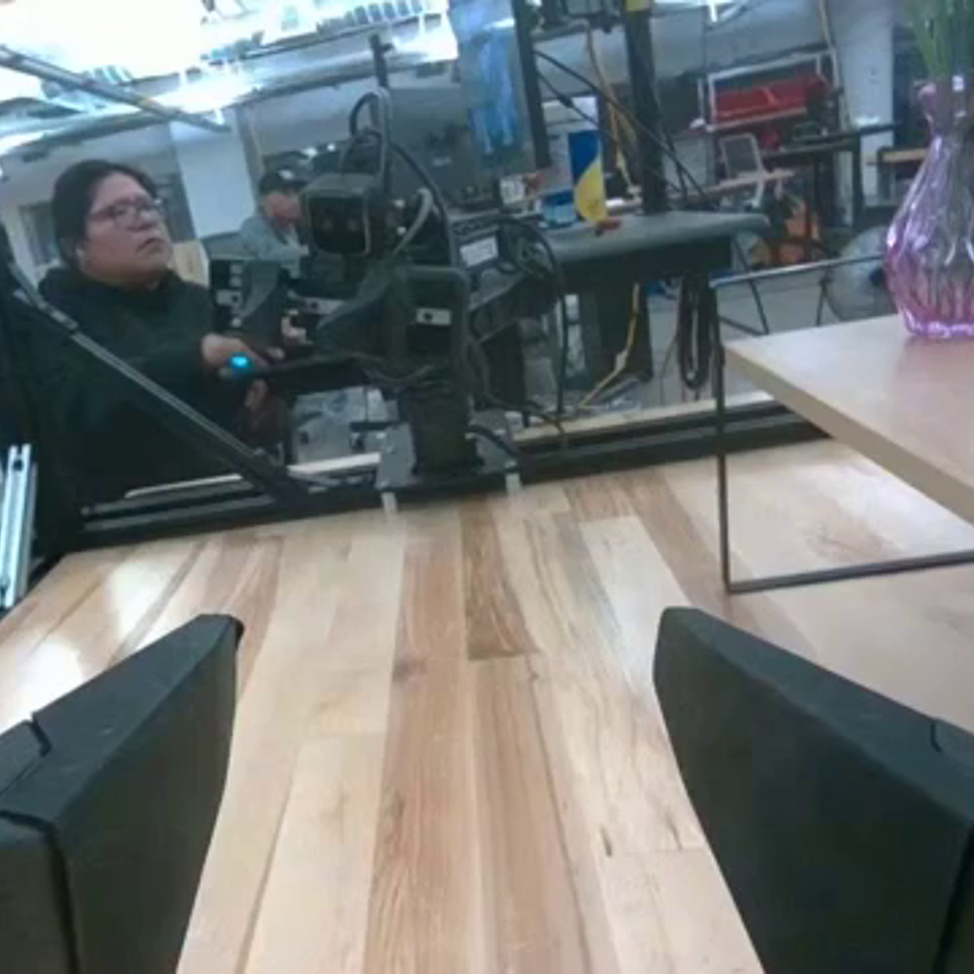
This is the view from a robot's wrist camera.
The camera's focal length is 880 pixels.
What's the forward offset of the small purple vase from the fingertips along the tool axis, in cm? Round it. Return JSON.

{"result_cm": 30}

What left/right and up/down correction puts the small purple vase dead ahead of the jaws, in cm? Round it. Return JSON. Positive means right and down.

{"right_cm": 25, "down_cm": -3}

